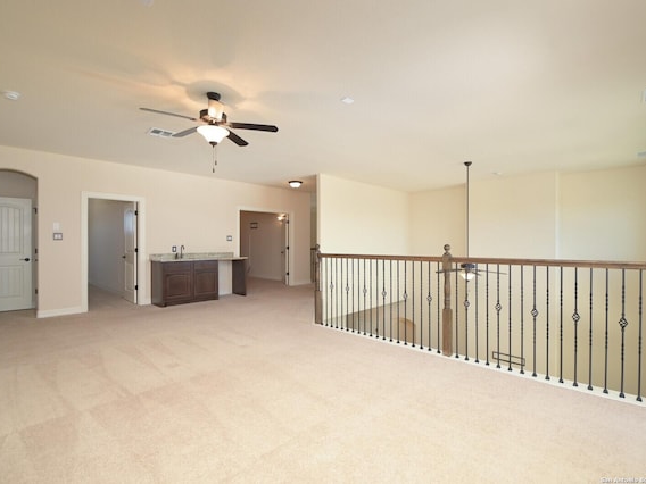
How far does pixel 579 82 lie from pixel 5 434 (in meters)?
5.17

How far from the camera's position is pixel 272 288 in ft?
29.0

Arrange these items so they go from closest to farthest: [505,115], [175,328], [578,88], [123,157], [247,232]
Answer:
[578,88] < [505,115] < [175,328] < [123,157] < [247,232]

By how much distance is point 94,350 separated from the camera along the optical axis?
385 centimetres

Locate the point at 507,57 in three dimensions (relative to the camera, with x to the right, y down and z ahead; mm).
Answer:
(1449, -1446, 2518)

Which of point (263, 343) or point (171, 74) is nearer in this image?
point (171, 74)

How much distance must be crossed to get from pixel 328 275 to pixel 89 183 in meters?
4.83

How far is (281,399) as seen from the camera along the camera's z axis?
2623mm

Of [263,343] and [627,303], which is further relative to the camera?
[627,303]

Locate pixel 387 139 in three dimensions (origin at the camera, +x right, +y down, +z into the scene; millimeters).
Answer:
(905, -1440, 4569)

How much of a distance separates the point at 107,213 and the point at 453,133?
314 inches

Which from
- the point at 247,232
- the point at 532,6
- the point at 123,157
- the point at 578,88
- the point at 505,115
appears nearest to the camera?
the point at 532,6

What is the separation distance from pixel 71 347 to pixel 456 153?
594 cm

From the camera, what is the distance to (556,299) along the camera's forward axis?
6.66 m

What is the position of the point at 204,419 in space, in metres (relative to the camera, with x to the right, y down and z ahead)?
(-0.83, 1.25, 2.35)

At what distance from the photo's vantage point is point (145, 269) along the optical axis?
6.58 metres

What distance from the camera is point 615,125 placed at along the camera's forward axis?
394cm

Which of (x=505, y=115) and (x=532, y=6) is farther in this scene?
(x=505, y=115)

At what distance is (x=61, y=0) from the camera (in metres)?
2.05

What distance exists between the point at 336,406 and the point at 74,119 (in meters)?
4.29

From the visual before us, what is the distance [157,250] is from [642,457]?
7178 mm

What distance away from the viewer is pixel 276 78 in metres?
2.94

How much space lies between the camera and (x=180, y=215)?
7.02m
